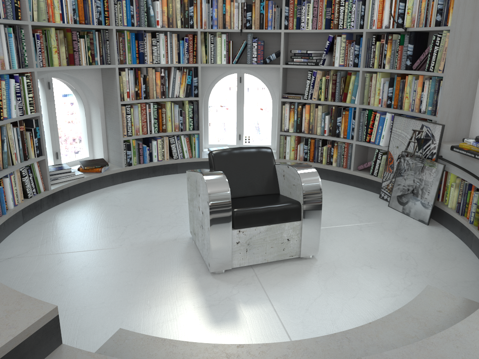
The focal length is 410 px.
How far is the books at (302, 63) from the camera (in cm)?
476.7
